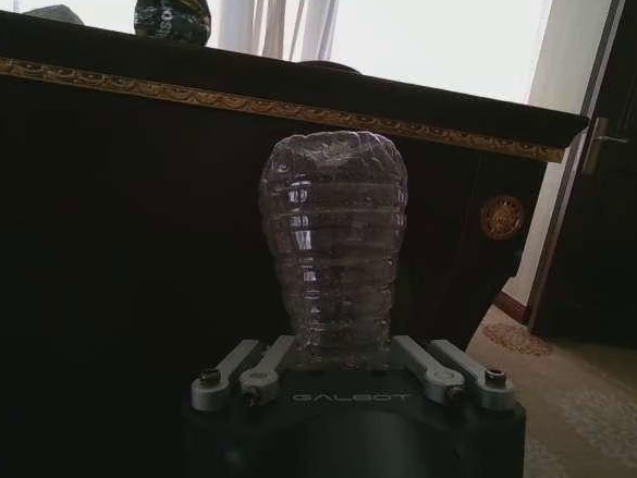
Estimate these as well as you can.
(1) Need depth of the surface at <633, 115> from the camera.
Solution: around 5.2 ft
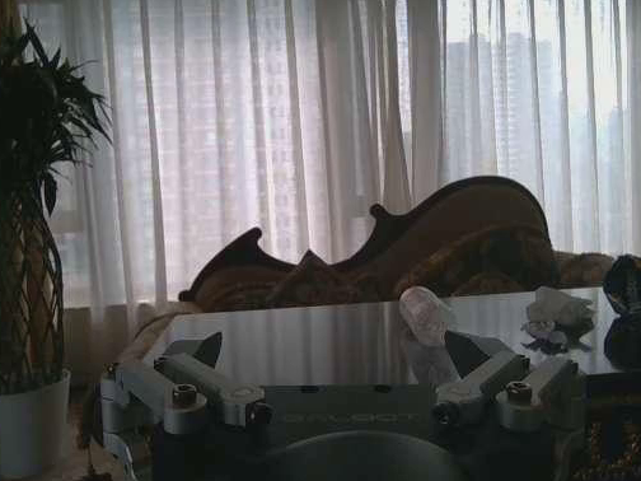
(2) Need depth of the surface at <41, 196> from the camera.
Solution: around 6.9 ft
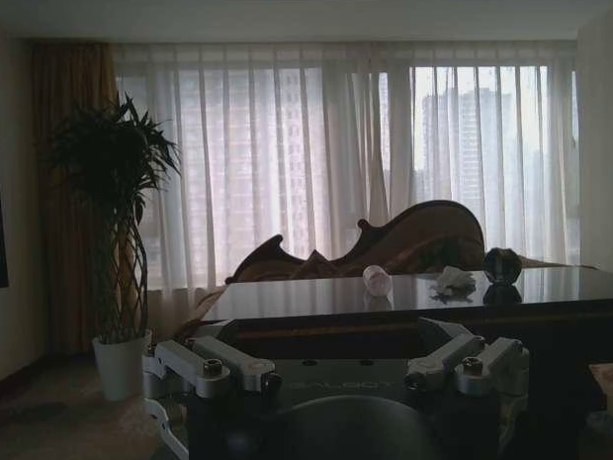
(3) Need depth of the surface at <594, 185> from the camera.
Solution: around 8.5 ft
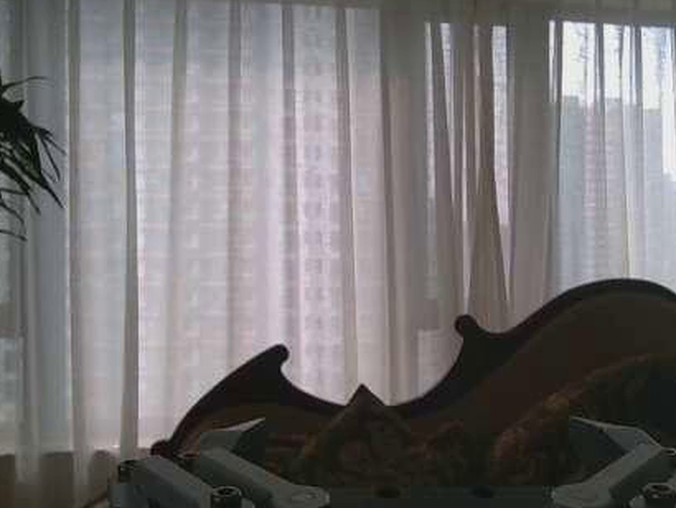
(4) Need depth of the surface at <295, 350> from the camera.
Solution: around 8.0 ft
